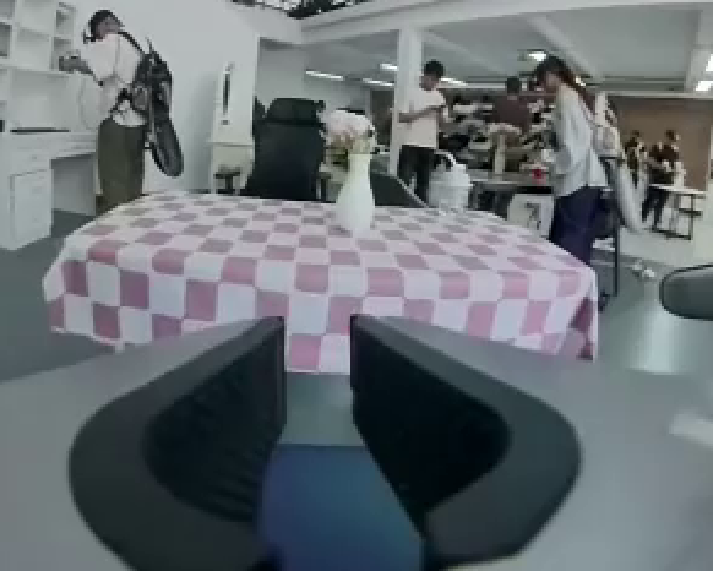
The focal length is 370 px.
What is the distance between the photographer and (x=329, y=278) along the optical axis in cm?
71.2

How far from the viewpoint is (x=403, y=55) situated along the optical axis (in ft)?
13.545

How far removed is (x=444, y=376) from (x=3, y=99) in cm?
325.7

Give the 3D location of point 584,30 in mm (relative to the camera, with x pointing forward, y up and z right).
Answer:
(3509, 2908, 3014)

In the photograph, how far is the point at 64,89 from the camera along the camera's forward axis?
90.42 inches

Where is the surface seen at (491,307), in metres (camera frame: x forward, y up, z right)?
(0.785, -0.054, 0.278)

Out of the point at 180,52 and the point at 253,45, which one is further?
the point at 253,45

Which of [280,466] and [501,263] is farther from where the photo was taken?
[501,263]

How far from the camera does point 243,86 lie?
3276mm

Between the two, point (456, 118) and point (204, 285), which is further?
point (456, 118)

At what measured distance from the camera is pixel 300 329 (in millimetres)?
746

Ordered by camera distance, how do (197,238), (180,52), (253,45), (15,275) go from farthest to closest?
(253,45) → (180,52) → (15,275) → (197,238)

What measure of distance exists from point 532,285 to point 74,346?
1713 millimetres

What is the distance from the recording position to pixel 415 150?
11.653 ft

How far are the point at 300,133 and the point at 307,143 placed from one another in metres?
0.082

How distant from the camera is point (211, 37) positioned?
9.670ft

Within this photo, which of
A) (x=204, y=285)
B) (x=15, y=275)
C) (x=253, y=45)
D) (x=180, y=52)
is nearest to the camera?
(x=204, y=285)

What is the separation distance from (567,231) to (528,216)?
2958 millimetres

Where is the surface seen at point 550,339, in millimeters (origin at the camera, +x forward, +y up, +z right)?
(861, -145, 444)

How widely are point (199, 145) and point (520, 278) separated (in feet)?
10.935

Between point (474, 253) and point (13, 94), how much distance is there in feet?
10.471

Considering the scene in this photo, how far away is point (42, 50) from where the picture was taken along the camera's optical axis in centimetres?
188.1

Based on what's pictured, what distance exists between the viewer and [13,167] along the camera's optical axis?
1.813m
